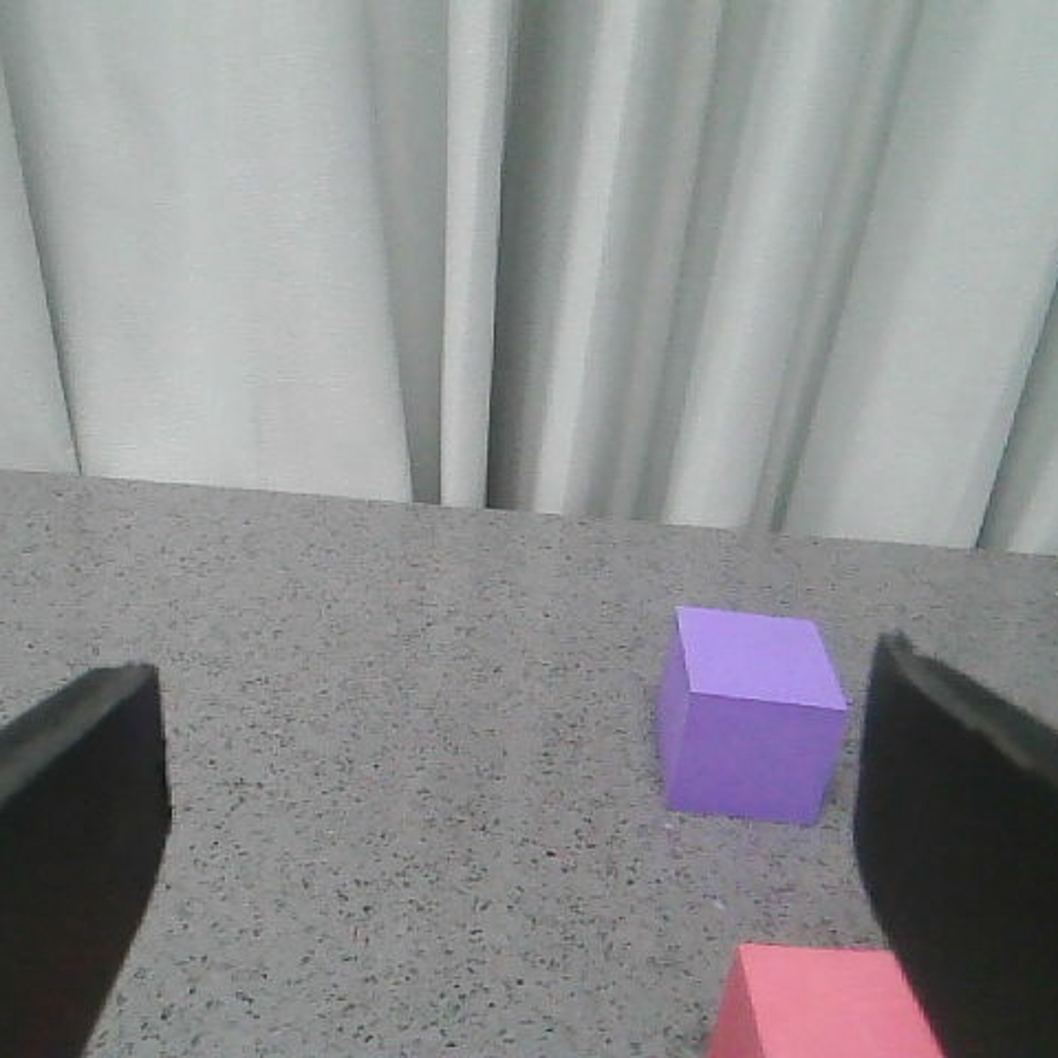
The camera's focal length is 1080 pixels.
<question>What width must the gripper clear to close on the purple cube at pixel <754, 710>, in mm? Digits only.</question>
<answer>76</answer>
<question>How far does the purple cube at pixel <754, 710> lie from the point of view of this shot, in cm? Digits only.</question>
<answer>42</answer>
